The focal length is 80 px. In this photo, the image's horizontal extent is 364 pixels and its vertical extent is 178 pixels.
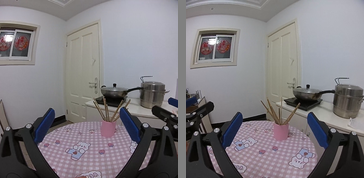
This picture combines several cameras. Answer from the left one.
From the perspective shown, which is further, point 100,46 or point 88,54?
point 88,54

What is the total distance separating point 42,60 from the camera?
141.1 centimetres

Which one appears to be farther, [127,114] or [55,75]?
[55,75]

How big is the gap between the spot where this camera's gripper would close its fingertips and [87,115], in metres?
0.77

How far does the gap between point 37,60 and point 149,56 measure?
1826 mm

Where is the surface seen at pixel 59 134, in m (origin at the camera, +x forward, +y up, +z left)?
(0.436, -0.276, 0.172)

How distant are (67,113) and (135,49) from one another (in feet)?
6.01

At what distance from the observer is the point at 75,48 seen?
1.55 metres

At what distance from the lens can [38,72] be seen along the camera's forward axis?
4.509ft

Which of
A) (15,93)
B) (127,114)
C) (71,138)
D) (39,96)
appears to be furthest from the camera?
(39,96)

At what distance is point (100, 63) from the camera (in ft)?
4.11

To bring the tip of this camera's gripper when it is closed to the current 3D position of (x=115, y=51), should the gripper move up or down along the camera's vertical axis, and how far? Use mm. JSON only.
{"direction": "up", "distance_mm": 562}

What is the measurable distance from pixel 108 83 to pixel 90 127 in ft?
2.67

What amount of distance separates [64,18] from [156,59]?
2.21m

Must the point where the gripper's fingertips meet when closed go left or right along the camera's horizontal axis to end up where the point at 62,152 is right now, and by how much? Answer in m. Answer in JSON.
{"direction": "left", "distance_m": 0.119}

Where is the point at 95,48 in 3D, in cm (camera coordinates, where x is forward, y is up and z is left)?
(126.8, 65.1, -11.0)

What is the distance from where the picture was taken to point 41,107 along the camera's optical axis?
147.2cm

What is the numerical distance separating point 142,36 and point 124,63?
495 millimetres

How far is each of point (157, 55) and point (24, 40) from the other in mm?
2195

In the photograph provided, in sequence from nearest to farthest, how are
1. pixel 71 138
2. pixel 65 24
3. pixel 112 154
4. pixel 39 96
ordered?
1. pixel 112 154
2. pixel 71 138
3. pixel 39 96
4. pixel 65 24

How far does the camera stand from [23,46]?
1090 mm

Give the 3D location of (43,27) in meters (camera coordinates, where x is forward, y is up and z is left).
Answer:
(1.247, 1.294, 0.960)

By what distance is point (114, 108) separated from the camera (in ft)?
2.36

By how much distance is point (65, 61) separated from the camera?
69.39 inches

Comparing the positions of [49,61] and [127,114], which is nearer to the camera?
[127,114]

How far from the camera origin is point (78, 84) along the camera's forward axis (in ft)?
5.21

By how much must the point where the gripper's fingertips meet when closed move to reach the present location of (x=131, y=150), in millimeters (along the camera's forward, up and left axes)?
(158, -270, -205)
